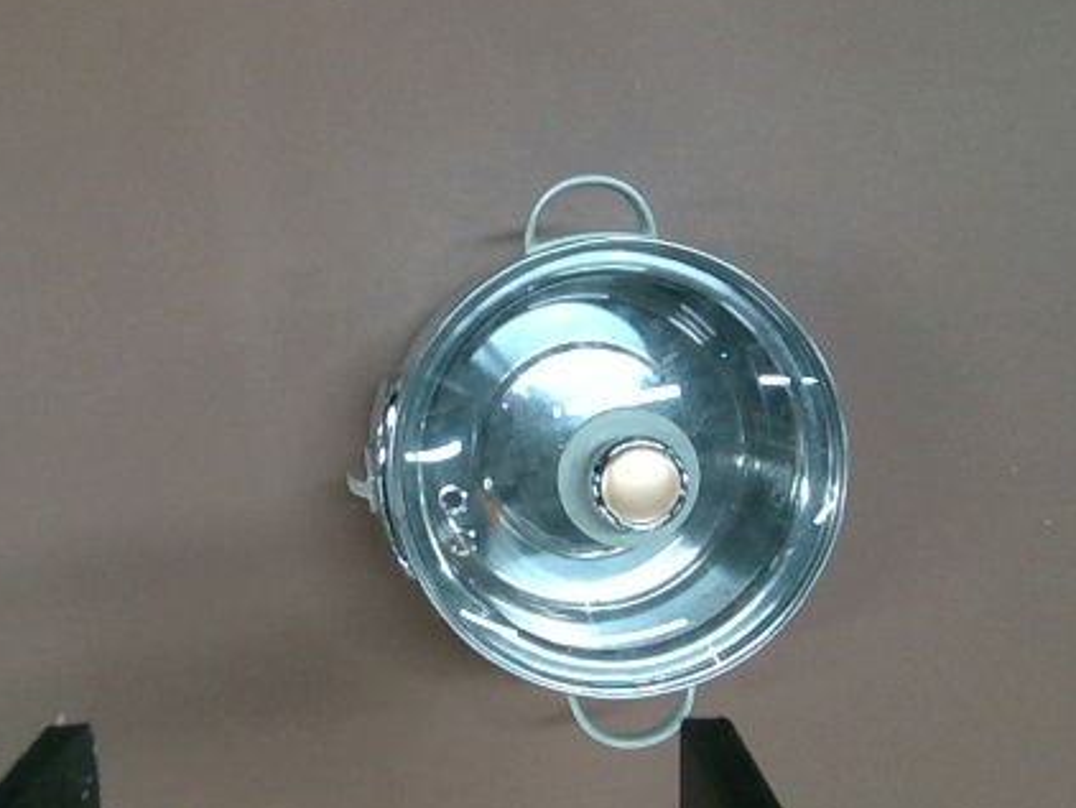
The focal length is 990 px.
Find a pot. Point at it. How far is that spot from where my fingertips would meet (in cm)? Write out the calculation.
Where the fingertips would meet: at (390, 737), depth ≈ 16.4 cm
Pot: at (615, 495), depth ≈ 46.2 cm
Ahead = object depth - fingertip depth = 46.2 - 16.4 = 29.8 cm
Right of the fingertips ≈ 8.6 cm
Down from the fingertips ≈ -0.5 cm
Distance = √(ahead² + right² + down²) = √(29.8² + 8.6² + (-0.5)²) = 31.0 cm
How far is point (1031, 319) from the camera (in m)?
0.65
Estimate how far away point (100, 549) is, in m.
0.64
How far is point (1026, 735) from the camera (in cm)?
66.2
